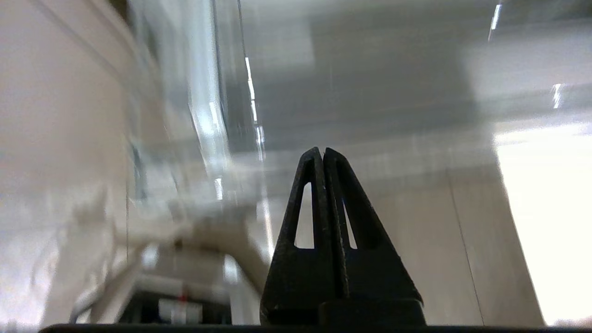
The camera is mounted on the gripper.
In this picture, how far from the camera is pixel (x=31, y=128) (centimeters)? Reply in plain English. 53.3 centimetres.
What depth does the camera see pixel (x=41, y=69) at (centimeters)? Reply in plain English. Approximately 39.1 centimetres.
Could you check if pixel (x=19, y=107) is closer to the camera than 85 centimetres? Reply YES or NO. YES
